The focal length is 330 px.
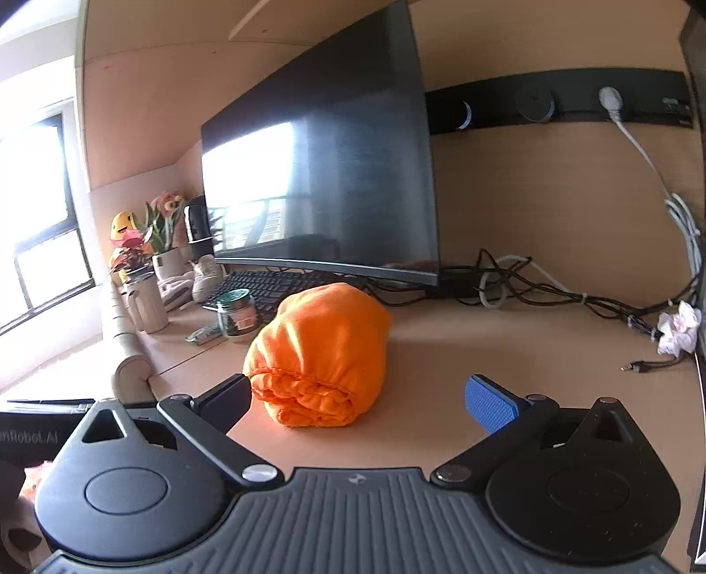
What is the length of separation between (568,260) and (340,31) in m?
0.505

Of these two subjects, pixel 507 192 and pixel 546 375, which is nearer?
pixel 546 375

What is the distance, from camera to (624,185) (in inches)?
13.14

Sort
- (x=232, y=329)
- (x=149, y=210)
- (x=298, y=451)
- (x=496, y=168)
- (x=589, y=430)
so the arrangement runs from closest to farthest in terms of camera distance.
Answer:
(x=589, y=430), (x=298, y=451), (x=496, y=168), (x=232, y=329), (x=149, y=210)

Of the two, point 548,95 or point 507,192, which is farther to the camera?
point 507,192

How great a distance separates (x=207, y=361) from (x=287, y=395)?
265mm

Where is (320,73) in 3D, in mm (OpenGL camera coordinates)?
(-58, 368, -437)

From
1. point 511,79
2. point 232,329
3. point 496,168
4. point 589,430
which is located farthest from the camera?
point 232,329

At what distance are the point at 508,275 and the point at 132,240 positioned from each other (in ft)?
3.695

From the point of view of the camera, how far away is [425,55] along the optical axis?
0.457 metres

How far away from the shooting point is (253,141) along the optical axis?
603mm

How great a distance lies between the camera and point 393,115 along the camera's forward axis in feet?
1.239

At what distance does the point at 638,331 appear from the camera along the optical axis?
33.8cm

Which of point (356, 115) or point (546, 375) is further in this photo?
point (356, 115)

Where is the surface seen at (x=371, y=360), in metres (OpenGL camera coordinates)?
(0.015, -0.059, -0.340)

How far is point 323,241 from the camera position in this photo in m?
0.544

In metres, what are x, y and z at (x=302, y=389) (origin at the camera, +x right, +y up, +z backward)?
(-0.052, -0.083, -0.309)

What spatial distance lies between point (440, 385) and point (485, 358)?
75 mm

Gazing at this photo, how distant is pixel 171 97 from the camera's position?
0.646m

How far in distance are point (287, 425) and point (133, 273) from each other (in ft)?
3.128

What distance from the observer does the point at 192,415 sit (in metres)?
0.078

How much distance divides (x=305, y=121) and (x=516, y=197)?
365 millimetres

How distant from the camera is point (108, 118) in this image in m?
0.586
